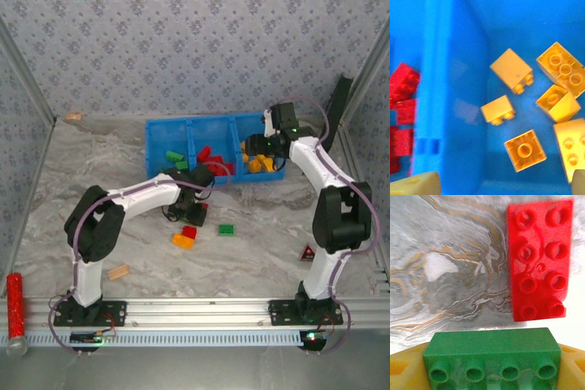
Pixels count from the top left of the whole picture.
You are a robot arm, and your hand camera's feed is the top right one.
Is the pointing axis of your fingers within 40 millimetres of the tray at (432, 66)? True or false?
false
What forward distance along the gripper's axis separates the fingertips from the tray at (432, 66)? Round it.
Around 3 inches to go.
